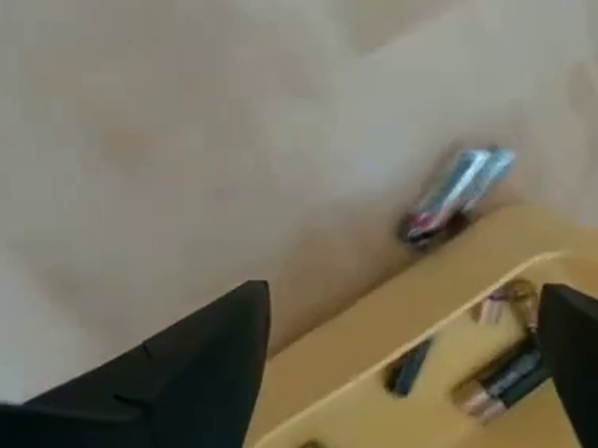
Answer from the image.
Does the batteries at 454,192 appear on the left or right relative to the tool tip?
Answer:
right
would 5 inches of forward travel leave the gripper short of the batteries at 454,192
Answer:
no
